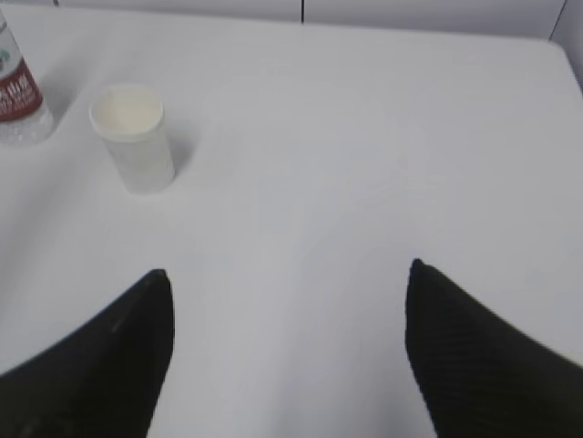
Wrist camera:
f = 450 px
If a push sent the bottle seen at [25, 113] sliding toward the cup, which direction would it head from the camera's viewpoint, right or left? Answer: Right
Turning the camera which way, left or right, would succeed in moving the cup toward the centre of the frame? Answer: Left
